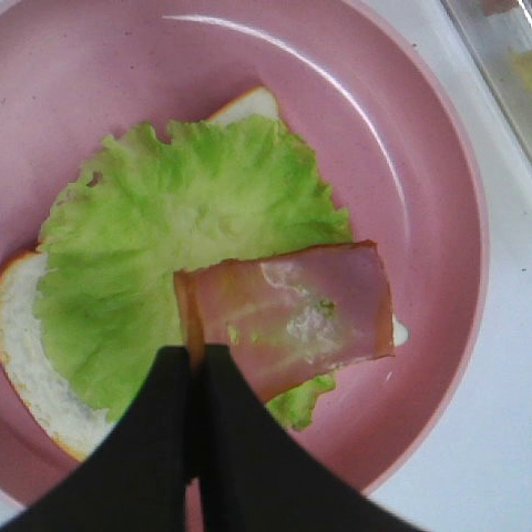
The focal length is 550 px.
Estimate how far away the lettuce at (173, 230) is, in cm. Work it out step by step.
Physical size ≈ 11.2 cm
Opposite edges: (42, 331), (298, 135)
Size in the image = √((298 − 42)² + (331 − 135)²) = 322 px
Depth = focal length × physical size ÷ size in the image = 550 × 11.2 ÷ 322 = 19.1 cm
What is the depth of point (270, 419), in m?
0.087
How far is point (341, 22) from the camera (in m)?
0.190
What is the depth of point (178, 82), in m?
0.208
